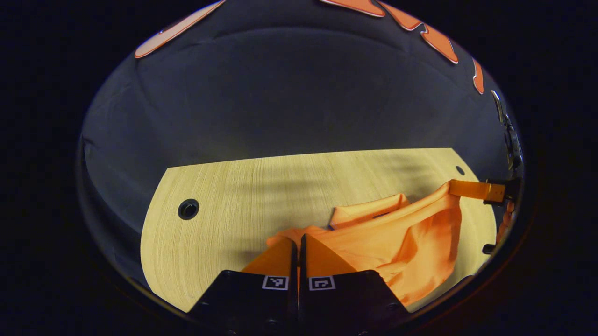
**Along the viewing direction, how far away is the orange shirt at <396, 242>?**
181 millimetres.

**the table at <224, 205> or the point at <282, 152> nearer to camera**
The table at <224, 205>.

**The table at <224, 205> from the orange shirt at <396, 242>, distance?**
324 millimetres.

